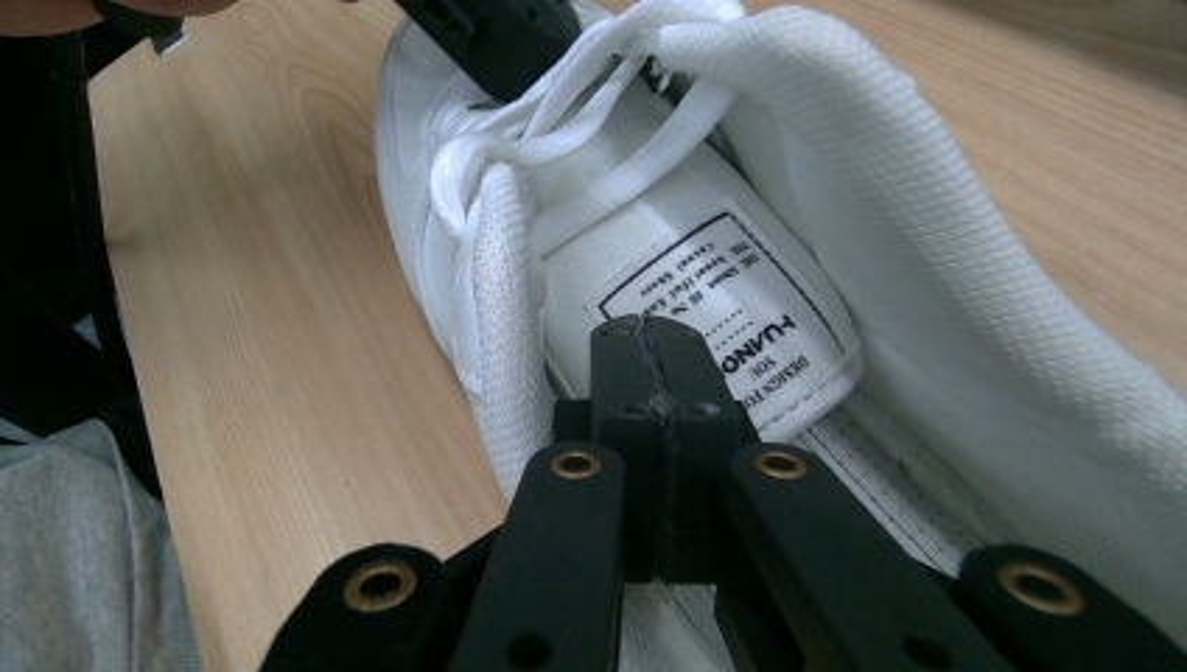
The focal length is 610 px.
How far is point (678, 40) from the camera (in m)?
0.111
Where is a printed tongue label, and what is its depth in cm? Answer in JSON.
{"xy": [715, 281], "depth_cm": 12.0}
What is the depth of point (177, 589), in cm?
20.8
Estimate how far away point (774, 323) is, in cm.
11.8
